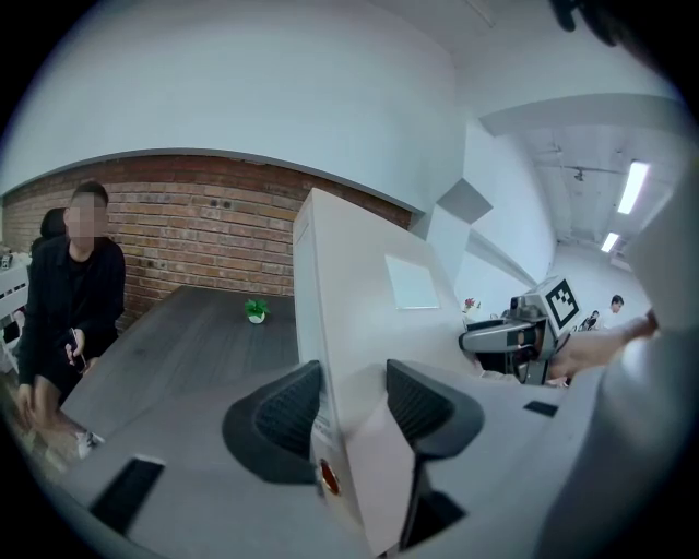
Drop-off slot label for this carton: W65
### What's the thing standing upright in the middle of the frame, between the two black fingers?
It's a white box with a pale rectangular label on its side.

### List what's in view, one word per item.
box, gripper, table, plant, wall, people, lights, marker

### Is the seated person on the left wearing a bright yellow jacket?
No, the jacket is black, not yellow.

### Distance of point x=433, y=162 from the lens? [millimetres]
839 mm

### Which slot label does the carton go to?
Slot W65

